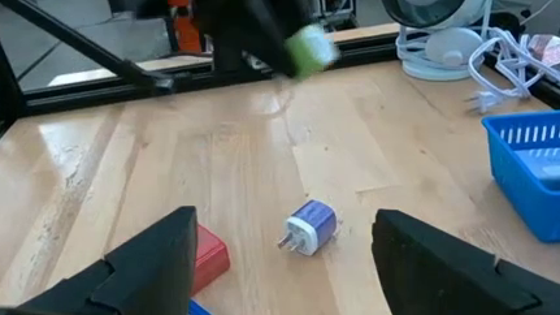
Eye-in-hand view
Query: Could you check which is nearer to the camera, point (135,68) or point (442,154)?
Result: point (442,154)
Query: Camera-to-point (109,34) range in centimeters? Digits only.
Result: 363.0
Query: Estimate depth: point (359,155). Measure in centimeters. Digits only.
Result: 46.5
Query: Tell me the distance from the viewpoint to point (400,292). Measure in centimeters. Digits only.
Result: 9.3
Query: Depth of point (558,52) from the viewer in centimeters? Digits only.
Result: 51.7
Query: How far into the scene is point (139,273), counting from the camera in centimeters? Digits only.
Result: 6.7
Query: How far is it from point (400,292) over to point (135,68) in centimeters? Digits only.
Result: 62.2
